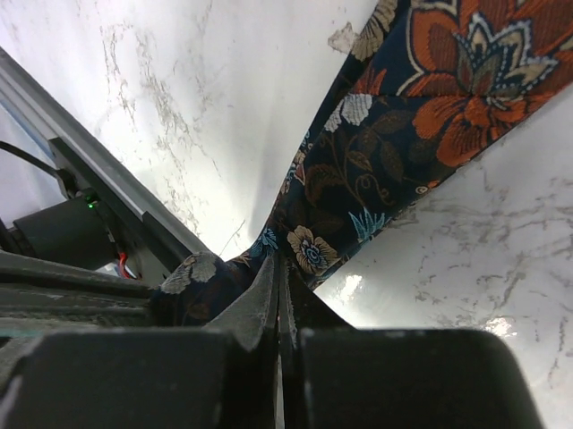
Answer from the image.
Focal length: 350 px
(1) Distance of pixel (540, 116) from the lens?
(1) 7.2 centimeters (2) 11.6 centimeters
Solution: 1
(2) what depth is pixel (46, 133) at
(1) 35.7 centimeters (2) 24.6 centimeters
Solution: 1
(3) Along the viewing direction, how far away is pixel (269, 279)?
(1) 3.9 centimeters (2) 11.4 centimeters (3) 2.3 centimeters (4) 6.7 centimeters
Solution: 2
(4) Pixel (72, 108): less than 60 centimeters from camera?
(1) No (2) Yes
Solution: 2
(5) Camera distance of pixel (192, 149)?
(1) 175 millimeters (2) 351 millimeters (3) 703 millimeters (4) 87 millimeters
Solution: 1
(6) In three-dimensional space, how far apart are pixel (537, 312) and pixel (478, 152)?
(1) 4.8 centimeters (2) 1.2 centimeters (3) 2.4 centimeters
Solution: 1
